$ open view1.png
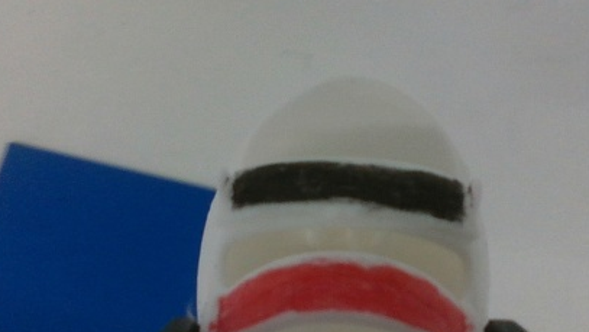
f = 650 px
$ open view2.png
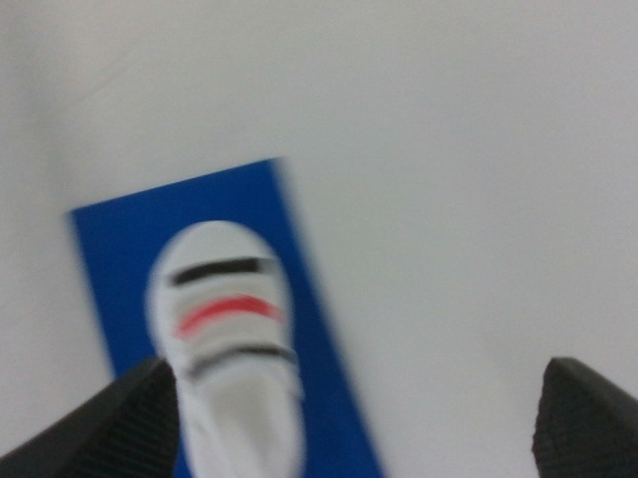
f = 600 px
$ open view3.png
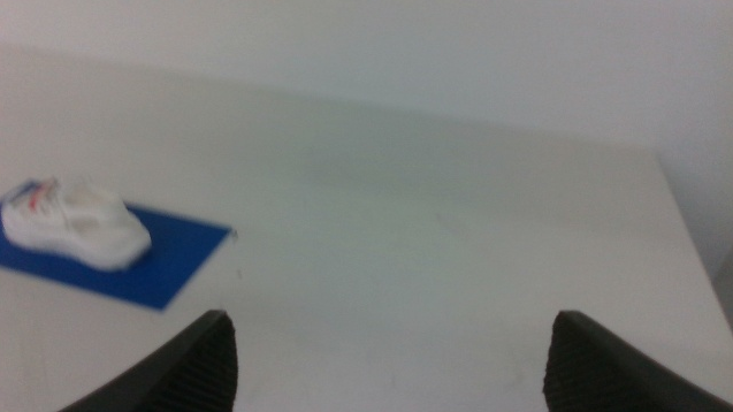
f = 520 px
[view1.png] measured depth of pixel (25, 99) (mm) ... 350
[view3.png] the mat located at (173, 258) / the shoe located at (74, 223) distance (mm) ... 76
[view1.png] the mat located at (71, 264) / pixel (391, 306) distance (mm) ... 241
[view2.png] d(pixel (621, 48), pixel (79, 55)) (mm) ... 334
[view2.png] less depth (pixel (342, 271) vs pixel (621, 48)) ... pixel (342, 271)
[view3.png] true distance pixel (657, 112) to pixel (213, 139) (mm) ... 507
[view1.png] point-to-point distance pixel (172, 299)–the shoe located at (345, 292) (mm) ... 203
